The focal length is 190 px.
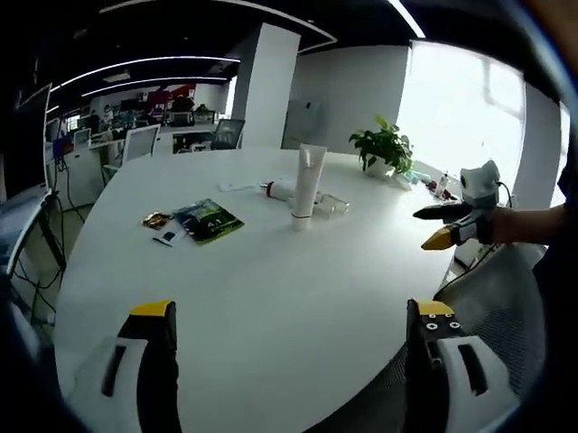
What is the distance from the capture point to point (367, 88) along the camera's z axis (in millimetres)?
2262

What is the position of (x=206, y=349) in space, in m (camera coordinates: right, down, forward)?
(-0.103, 0.158, 0.168)

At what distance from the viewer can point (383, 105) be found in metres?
2.150

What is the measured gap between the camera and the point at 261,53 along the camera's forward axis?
206.9 centimetres

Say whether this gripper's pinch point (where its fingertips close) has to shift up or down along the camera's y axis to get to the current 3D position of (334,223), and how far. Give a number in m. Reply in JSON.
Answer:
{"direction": "up", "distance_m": 0.033}

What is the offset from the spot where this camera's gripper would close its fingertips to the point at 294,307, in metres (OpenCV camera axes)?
(0.005, 0.079, 0.127)

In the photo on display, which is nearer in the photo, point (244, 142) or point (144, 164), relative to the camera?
point (144, 164)

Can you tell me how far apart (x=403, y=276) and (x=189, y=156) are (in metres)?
1.019

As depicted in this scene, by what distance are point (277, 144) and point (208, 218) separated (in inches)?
116.89

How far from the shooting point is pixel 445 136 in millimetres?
1609

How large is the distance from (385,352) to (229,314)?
220mm

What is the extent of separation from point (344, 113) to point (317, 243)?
2.983 meters

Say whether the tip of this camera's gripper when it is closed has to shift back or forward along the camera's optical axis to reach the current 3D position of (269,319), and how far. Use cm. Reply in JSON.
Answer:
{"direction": "forward", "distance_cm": 10.2}

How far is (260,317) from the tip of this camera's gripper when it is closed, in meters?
0.140

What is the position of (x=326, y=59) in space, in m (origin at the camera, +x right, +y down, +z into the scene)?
(0.634, -2.983, 2.665)

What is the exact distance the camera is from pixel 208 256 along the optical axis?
307mm

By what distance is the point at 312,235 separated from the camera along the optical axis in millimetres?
414

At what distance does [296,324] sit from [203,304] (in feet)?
0.430

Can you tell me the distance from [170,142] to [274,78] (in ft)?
6.002

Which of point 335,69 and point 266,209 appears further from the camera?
point 335,69

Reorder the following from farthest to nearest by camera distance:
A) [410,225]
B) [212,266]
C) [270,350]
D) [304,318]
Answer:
[410,225] > [212,266] > [304,318] > [270,350]

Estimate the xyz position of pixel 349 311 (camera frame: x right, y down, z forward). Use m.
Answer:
(0.085, 0.143, 0.252)

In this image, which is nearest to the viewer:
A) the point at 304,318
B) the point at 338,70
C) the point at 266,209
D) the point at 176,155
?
the point at 304,318

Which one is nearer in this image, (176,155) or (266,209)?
(266,209)

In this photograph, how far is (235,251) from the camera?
334 millimetres

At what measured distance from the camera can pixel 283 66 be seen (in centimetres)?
234.9

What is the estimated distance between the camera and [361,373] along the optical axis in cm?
16.4
